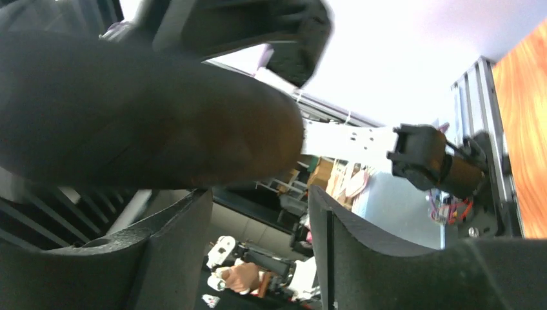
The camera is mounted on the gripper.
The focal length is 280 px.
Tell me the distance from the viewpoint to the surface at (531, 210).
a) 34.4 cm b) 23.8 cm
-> a
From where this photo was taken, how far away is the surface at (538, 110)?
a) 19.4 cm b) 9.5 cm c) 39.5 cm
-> c
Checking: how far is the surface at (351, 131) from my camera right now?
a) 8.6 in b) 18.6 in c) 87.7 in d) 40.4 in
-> b
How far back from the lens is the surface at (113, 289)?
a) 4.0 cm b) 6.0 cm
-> a
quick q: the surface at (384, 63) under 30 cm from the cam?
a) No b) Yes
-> a
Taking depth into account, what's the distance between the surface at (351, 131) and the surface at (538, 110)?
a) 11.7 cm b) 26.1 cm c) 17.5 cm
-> b
